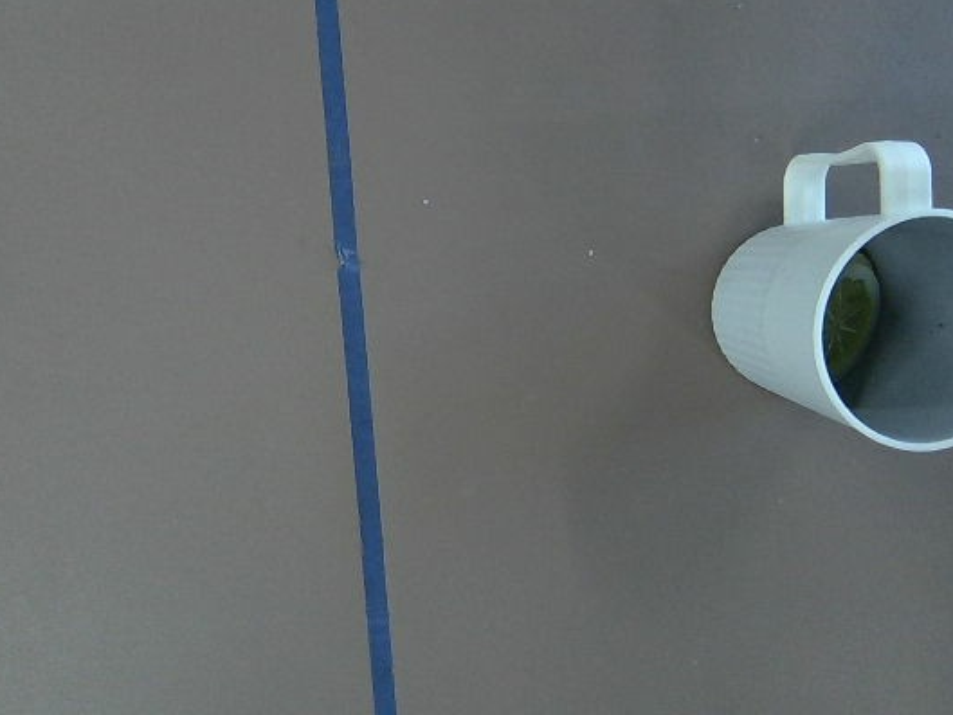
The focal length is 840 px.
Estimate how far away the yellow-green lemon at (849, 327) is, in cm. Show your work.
Physical size ≈ 5.4 cm
Edge pixels: (836, 376), (868, 258)
Apparent size = sqrt((868 - 836)^2 + (376 - 258)^2) = 122 px
Distance from the camera = focal length * physical size / apparent size = 840 * 5.4 / 122 = 37.2 cm
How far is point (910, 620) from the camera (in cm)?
39.3
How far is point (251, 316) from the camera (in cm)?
37.2
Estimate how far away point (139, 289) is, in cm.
36.9
